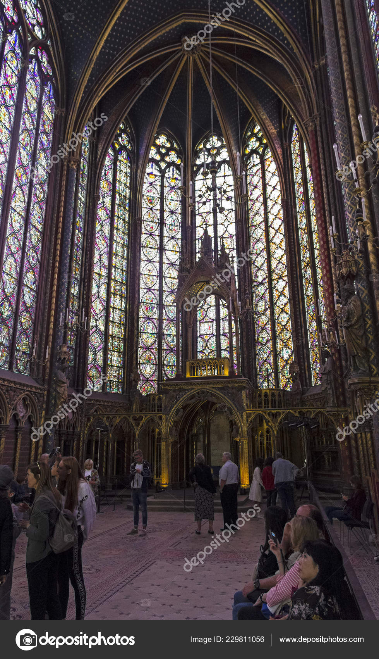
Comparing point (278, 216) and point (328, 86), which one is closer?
point (328, 86)

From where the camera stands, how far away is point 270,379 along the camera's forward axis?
1873cm

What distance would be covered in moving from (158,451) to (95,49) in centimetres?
1578

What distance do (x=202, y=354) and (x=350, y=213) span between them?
1191 cm

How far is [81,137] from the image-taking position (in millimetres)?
16844

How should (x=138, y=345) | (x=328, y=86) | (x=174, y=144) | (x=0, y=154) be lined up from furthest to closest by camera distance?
(x=174, y=144) → (x=138, y=345) → (x=328, y=86) → (x=0, y=154)

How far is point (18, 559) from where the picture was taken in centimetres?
631

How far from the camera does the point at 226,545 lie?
23.5ft

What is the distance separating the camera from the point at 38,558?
3.29 meters

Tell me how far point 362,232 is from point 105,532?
715cm

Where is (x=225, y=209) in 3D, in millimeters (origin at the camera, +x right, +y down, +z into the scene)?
(1821, -6060, 22000)

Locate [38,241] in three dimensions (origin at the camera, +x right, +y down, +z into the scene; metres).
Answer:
(-5.10, -2.96, 14.68)

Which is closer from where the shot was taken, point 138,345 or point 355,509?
point 355,509

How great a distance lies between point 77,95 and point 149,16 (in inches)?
202

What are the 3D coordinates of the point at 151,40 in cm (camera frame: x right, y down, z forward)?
(-164, -1251, 1883)

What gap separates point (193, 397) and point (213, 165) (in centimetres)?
786

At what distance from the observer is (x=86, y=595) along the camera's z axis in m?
4.61

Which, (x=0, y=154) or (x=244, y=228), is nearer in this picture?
(x=0, y=154)

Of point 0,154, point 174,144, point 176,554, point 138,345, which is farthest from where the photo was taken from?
point 174,144

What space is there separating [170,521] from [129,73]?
782 inches

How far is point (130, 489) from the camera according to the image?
1541cm

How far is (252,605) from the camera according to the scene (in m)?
3.10

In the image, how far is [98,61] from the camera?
1769 cm
